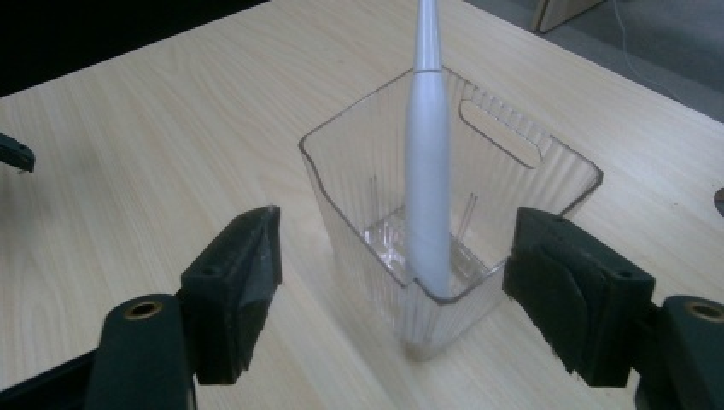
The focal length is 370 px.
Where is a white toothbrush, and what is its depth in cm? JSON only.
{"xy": [426, 171], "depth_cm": 18.8}
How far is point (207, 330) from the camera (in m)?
0.067
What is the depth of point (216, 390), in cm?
21.8
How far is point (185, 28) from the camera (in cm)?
58.8
